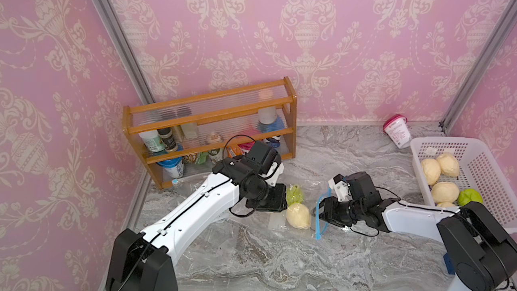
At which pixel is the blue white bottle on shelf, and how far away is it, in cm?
(269, 121), 101.8 cm
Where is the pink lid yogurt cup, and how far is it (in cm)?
(395, 125), 113.4 cm
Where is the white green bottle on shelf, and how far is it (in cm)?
(151, 140), 90.4 cm
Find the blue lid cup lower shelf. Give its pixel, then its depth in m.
(174, 167), 0.978 m
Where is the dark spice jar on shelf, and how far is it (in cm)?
(165, 133), 88.3 cm
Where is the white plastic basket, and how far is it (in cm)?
(478, 171), 102.9 cm
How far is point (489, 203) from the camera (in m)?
0.964
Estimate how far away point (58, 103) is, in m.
0.723
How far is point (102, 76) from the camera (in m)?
0.903
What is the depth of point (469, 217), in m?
0.537
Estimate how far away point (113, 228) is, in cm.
94.9
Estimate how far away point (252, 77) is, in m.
1.081
